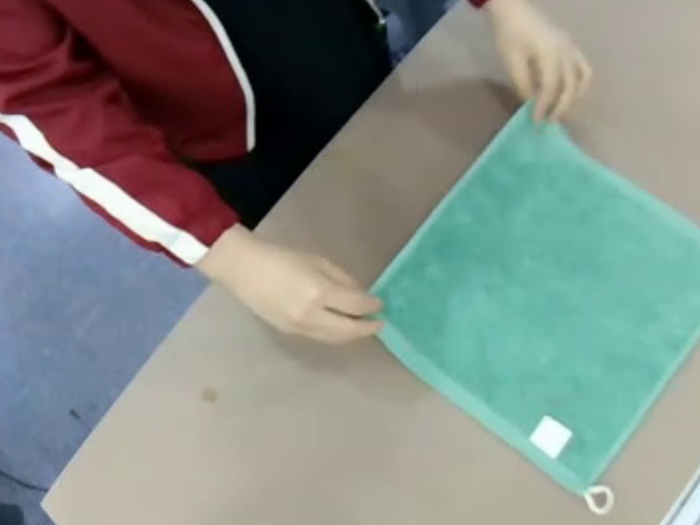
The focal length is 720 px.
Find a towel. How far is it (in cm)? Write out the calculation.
Pixel: (560, 294)
Edges: (436, 209), (667, 383)
Size in pixels = √((667 - 436)² + (383 - 209)²) = 289 px
Physical size ≈ 32.2 cm
Depth = focal length · physical size / size in pixels = 720 · 32.2 / 289 = 80.2 cm
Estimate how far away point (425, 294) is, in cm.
79.3
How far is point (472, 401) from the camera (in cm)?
76.0
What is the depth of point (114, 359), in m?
1.958
